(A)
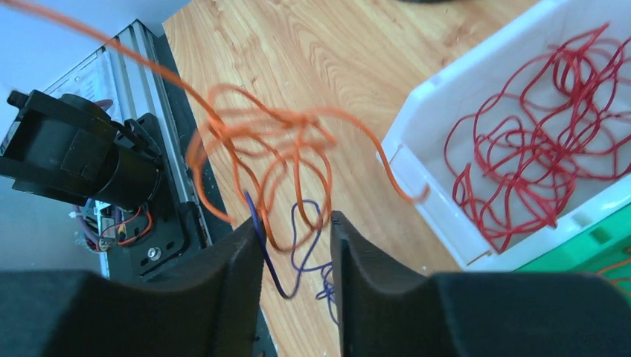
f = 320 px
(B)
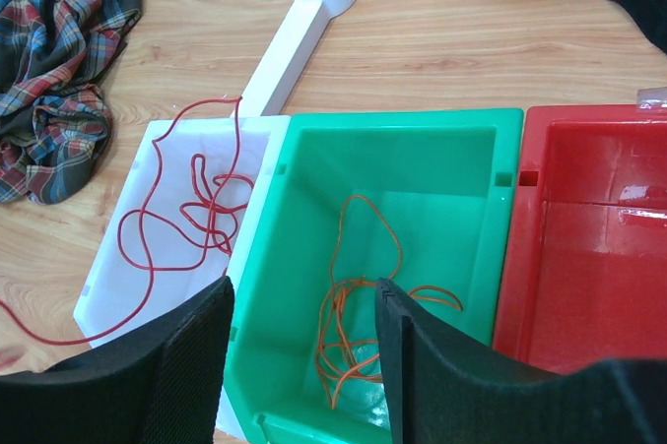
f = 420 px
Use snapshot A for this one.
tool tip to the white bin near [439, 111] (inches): 5.6
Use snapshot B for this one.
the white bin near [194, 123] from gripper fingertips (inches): 6.9
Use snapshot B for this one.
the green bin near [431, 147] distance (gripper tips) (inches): 4.3
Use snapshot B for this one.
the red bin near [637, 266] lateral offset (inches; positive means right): +6.4
